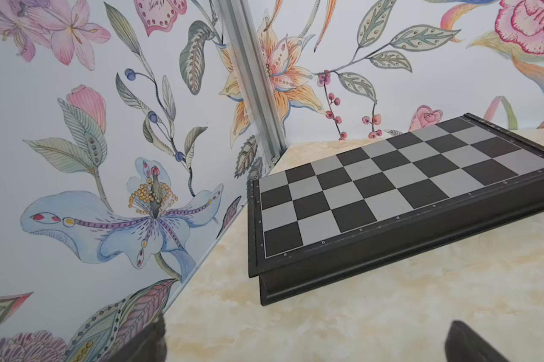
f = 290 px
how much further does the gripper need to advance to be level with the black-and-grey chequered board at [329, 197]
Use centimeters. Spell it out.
twenty-one centimetres
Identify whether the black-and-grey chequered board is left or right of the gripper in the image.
right
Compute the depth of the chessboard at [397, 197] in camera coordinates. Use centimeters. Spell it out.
twenty-nine centimetres
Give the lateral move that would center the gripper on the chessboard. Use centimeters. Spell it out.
nine centimetres right
